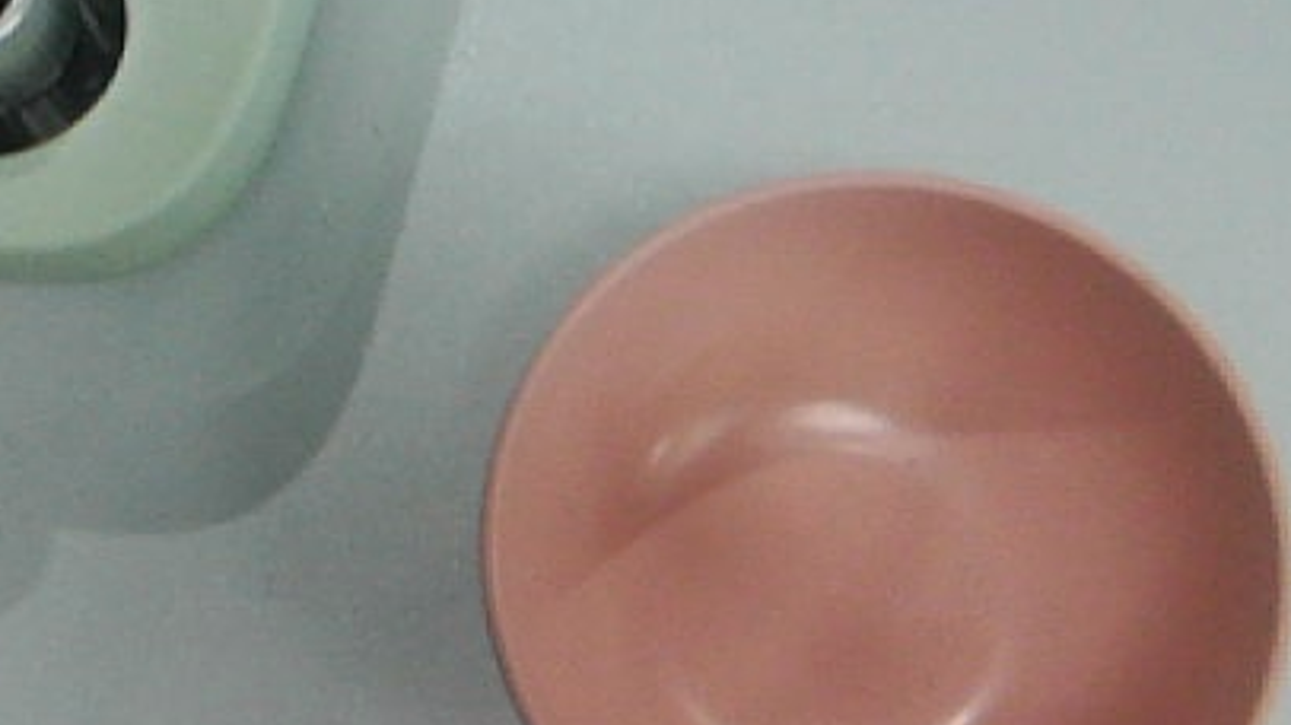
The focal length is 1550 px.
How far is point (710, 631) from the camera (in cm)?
28.9
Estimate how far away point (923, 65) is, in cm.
34.4
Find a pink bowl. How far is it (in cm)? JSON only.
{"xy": [869, 465], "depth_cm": 29.9}
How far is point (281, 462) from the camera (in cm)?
32.4
